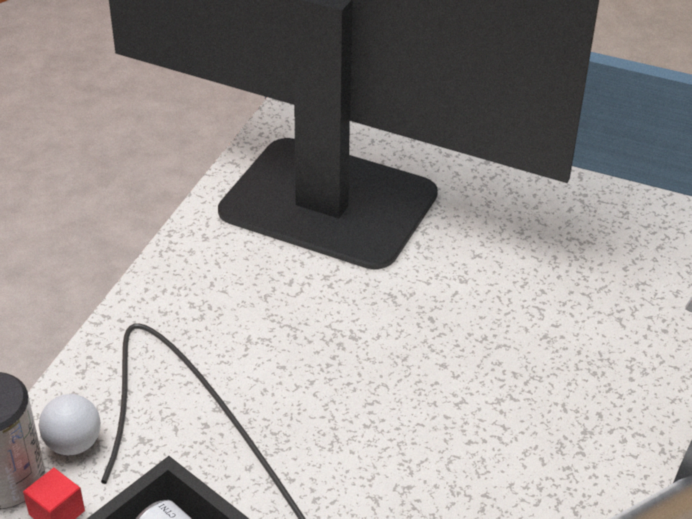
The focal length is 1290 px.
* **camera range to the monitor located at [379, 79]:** 4.4 feet
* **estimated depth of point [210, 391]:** 4.2 feet
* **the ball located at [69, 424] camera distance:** 3.9 feet
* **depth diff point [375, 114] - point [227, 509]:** 1.0 feet
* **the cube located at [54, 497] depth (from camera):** 3.7 feet
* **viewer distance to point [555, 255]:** 4.7 feet
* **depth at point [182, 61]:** 4.8 feet
